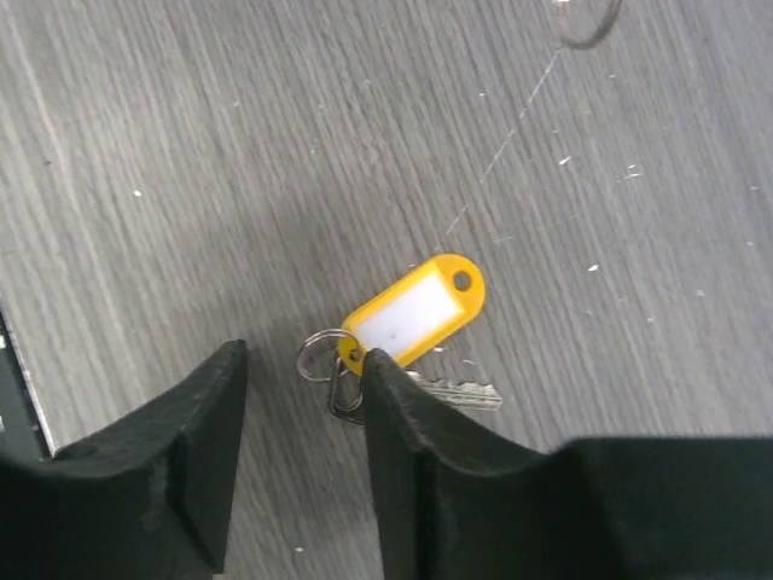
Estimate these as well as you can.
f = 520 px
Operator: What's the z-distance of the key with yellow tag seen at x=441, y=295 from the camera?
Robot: 15.5 centimetres.
